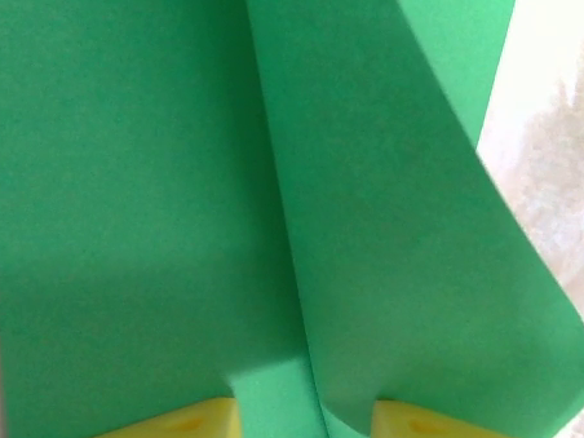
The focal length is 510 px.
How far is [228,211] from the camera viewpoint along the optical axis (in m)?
0.07

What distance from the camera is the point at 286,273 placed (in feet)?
0.28

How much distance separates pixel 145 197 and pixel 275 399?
0.05m

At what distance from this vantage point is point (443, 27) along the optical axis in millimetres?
95

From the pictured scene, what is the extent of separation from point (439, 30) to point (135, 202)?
0.07 metres

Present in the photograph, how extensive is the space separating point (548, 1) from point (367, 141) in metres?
0.08

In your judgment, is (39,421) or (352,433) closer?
(39,421)

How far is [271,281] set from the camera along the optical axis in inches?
3.35

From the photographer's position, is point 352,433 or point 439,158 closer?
point 439,158

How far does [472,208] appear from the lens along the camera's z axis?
0.08 meters

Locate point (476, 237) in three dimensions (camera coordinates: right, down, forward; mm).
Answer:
(28, 3, 77)

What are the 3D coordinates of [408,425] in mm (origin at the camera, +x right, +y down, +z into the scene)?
(18, 32, 77)

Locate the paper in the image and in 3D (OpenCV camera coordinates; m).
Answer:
(128, 182), at (-0.020, -0.004, 0.064)

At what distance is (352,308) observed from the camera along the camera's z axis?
0.279 ft

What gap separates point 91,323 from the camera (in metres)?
0.07

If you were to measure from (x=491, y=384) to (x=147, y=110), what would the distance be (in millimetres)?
70

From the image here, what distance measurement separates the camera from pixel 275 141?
7.7 centimetres
